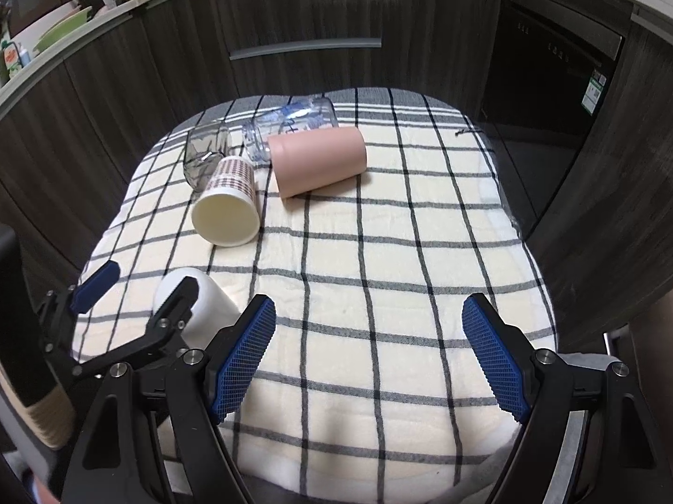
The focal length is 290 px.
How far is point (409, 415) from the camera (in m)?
0.190
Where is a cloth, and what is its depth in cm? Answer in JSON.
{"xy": [370, 401], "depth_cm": 19.8}
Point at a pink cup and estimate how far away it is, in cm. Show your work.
Pixel: (310, 160)
Opposite edges: (312, 130), (326, 185)
Span in pixels = √((326 - 312)² + (185 - 130)²) = 57 px
True span ≈ 6.4 cm
Depth = focal length · true span / span in pixels = 290 · 6.4 / 57 = 32.6 cm
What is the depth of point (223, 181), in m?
0.268
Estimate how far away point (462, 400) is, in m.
0.194
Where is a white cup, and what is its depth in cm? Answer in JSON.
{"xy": [224, 215], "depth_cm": 26.4}
